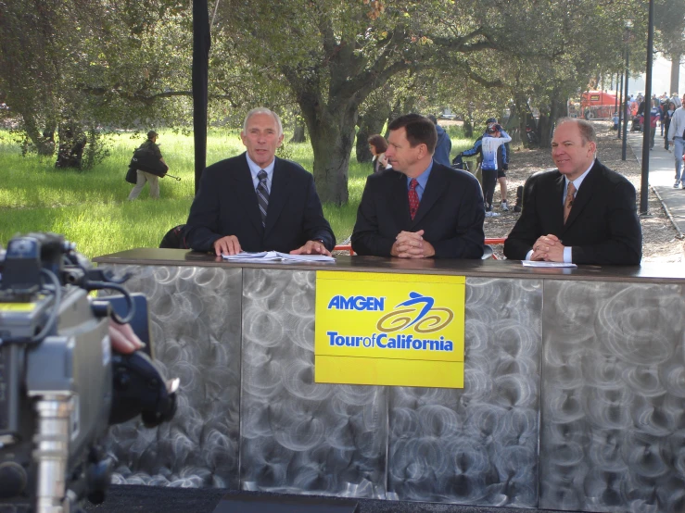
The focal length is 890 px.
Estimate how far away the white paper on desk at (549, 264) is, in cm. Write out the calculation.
Edges: (521, 263), (577, 266)
True span ≈ 31.1 cm
Apparent span = √((577 - 521)² + (266 - 263)²) = 56 px
Distance from the camera = focal length × true span / apparent span = 890 × 31.1 / 56 = 494.3 cm
